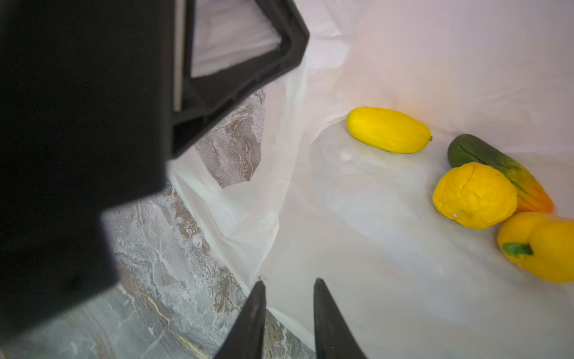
Prompt: Sideways distance, fingertips to the yellow fruit at x=475, y=197?
Response: right 20.6 cm

Prompt: Estimate the distance from the fingertips to the green stem at x=515, y=249.
Response: ~28.0 cm

Prompt: What forward distance along the tool axis separates the fingertips from the bag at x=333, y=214?
Response: ~15.4 cm

Prompt: The yellow fruit at x=475, y=197: still ahead of the fingertips after they advance 5 cm in the direction they face?
Response: yes

